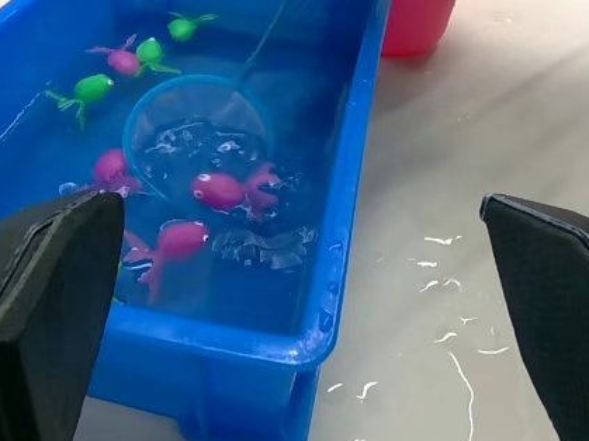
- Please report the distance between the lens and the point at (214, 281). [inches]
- 9.2 inches.
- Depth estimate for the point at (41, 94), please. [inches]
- 11.3 inches.
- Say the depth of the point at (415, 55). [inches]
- 15.6 inches.
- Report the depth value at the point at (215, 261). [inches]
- 9.4 inches.
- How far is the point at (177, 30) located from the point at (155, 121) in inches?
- 3.9 inches.
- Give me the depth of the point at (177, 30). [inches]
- 13.7 inches.
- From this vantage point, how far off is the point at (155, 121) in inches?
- 11.0 inches.
